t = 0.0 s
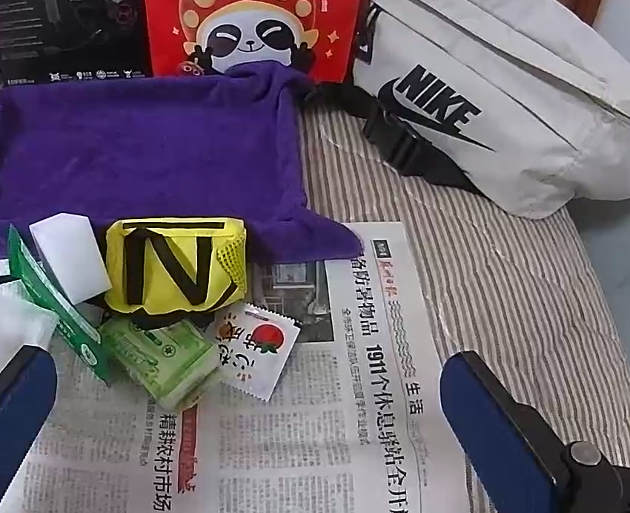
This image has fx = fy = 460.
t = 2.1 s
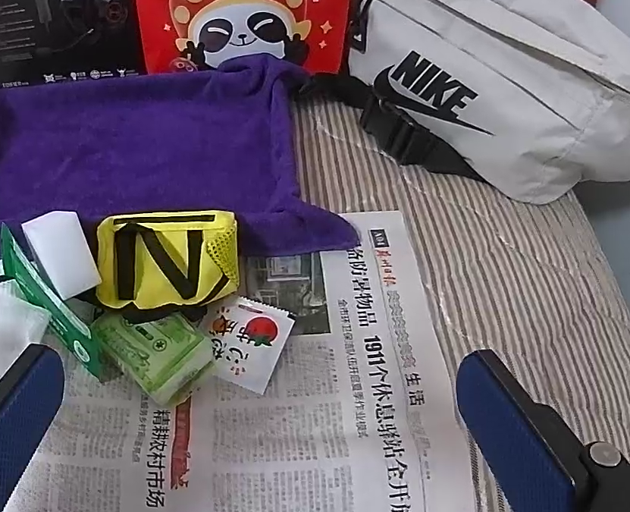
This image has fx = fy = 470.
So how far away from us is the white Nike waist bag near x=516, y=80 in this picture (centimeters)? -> 36.2 centimetres from the camera.
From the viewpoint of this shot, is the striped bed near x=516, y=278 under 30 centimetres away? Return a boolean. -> false
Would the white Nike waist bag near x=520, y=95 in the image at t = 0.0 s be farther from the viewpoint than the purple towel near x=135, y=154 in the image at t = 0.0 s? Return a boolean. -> false
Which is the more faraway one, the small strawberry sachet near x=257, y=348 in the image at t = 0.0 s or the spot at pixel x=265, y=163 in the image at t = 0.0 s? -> The spot at pixel x=265, y=163 in the image at t = 0.0 s is further away.
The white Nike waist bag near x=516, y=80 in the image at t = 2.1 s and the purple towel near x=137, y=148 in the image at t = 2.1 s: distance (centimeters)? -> It's about 36.8 centimetres.
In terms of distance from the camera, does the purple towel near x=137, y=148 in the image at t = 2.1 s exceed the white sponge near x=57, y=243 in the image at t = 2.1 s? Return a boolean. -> true
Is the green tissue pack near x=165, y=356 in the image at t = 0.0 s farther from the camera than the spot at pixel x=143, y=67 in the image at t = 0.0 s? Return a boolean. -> false
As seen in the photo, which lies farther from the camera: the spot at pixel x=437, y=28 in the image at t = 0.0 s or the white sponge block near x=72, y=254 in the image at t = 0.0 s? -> I think the spot at pixel x=437, y=28 in the image at t = 0.0 s.
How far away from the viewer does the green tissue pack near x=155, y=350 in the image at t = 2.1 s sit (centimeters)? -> That's 28.4 centimetres.
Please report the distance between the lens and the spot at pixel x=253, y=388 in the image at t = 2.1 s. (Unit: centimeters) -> Estimated at 30.4 centimetres.
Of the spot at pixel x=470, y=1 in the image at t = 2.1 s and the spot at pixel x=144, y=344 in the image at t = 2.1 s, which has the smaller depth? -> The spot at pixel x=144, y=344 in the image at t = 2.1 s is closer to the camera.
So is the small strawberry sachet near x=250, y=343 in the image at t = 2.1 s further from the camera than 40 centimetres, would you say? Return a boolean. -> false
